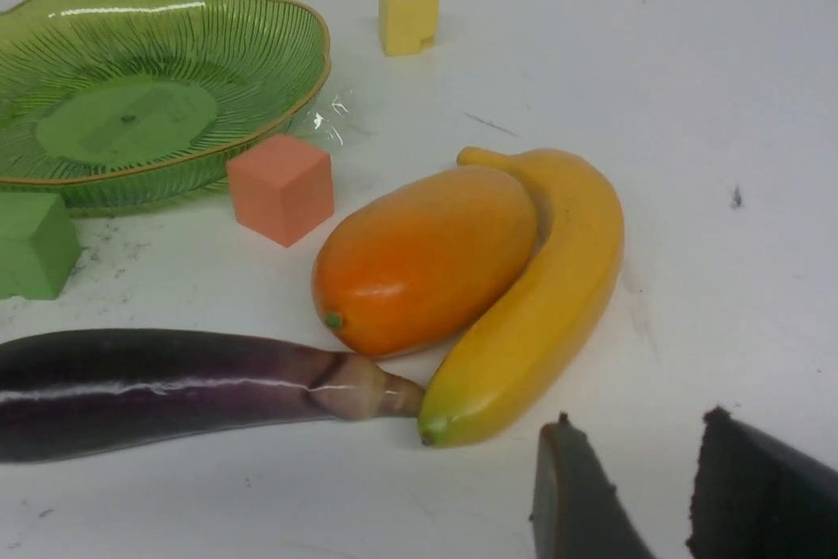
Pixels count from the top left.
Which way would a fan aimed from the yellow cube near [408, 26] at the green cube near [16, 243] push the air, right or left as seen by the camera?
left
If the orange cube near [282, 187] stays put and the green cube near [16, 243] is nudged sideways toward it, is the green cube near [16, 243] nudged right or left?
right
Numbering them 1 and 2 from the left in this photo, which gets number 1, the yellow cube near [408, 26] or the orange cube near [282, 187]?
the orange cube
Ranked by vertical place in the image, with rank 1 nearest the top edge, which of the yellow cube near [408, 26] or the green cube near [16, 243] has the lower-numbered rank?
the yellow cube
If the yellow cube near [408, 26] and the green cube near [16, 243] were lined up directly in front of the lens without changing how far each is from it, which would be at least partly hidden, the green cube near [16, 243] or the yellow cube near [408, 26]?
the yellow cube
